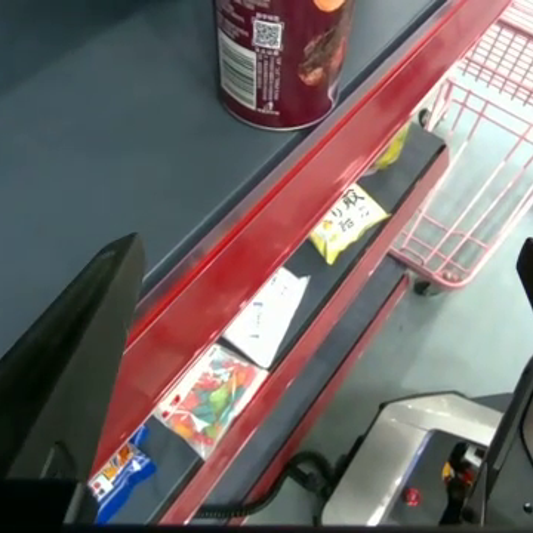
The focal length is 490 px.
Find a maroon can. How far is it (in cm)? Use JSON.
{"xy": [280, 36], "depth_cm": 21.6}
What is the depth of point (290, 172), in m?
0.243
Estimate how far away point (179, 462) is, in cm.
55.1
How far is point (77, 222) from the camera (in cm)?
21.9
